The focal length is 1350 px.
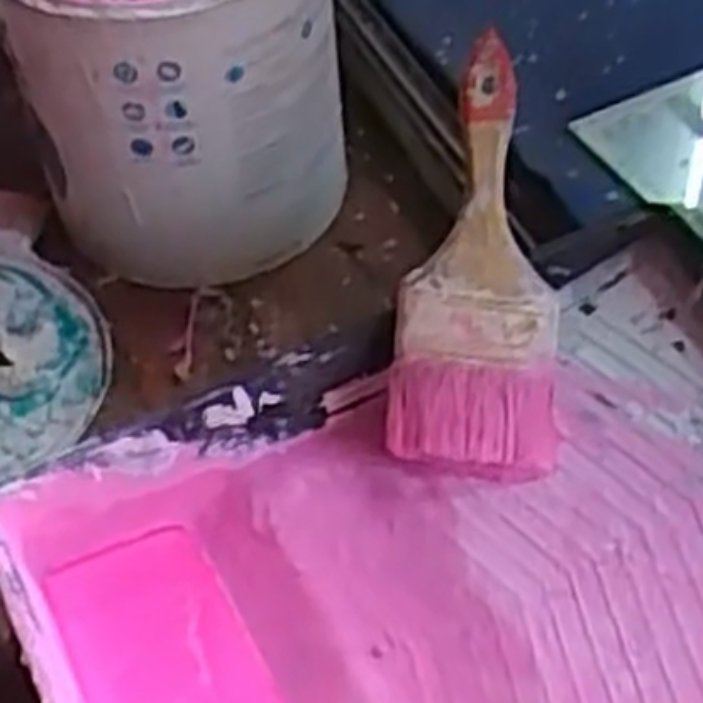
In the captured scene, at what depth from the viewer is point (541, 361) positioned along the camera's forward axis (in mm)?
608

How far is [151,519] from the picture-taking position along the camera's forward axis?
0.63 meters

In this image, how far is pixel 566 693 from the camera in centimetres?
53.7

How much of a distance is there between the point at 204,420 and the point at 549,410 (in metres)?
0.15

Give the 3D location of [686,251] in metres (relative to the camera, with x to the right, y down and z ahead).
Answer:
(0.160, -0.048, 0.647)

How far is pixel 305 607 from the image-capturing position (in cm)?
58.2

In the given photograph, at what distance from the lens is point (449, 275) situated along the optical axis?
613 millimetres

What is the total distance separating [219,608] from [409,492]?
0.329 ft

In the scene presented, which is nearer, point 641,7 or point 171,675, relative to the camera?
point 171,675

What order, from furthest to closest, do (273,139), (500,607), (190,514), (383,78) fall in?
(383,78)
(273,139)
(190,514)
(500,607)

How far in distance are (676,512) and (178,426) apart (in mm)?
222

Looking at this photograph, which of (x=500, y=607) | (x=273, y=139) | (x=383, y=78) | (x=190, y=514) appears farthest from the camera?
(x=383, y=78)

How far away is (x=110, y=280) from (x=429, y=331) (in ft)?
0.81

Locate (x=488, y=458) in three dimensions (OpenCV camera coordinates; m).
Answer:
(0.061, 0.047, 0.598)

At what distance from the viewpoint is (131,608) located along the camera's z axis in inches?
24.35

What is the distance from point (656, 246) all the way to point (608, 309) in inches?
1.49

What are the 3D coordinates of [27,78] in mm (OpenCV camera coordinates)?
(-162, -136, 691)

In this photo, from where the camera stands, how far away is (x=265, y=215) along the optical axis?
2.463 feet

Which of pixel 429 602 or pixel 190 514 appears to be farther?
pixel 190 514

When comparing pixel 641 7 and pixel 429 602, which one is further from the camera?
pixel 641 7

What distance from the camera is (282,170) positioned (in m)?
0.72

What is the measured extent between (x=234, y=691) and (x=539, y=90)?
16.25 inches

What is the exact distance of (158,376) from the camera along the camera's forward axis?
726 mm
